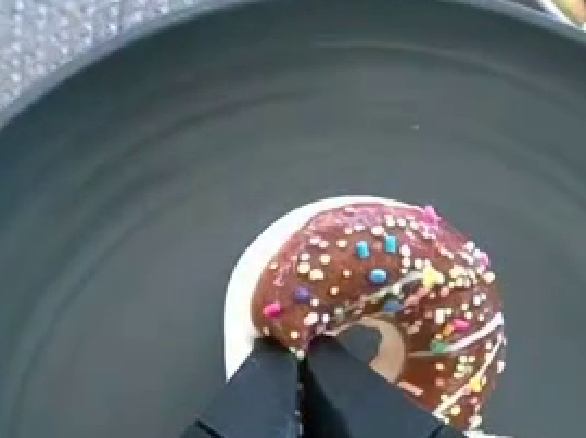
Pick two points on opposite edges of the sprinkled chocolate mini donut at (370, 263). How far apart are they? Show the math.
Real size ≈ 4.1 cm
Edge pixels: (254, 267), (501, 332)
Size in pixels = √((501 − 254)² + (332 − 267)²) = 255 px
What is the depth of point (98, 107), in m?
0.134
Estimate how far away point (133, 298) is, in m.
0.139
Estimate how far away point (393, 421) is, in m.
0.075
